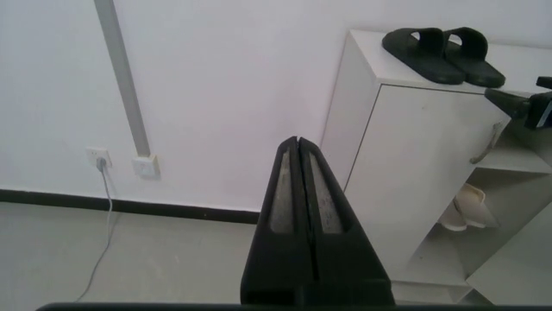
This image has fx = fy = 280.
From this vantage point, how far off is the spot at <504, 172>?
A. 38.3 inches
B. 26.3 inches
B. 26.3 inches

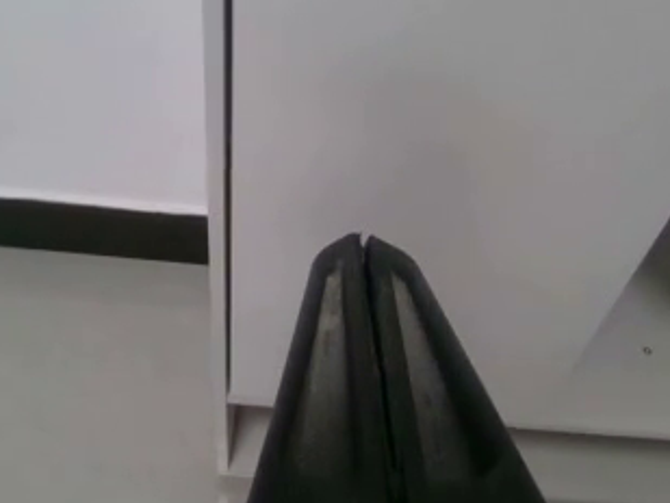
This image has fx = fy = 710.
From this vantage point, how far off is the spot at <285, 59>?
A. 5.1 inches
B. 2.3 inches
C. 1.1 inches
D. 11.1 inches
D. 11.1 inches

